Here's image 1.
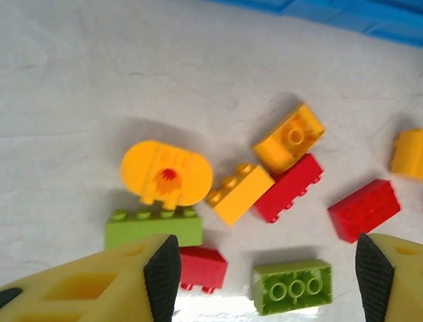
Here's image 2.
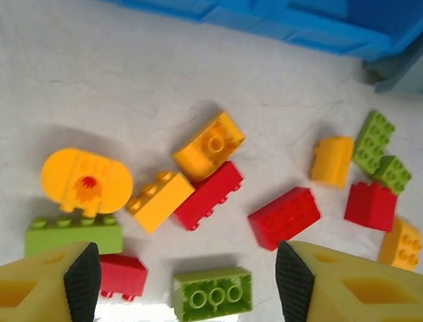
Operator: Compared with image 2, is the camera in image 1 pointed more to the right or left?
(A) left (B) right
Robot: A
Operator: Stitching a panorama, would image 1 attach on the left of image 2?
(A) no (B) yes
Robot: B
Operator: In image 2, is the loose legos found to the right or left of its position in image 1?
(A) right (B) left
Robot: B
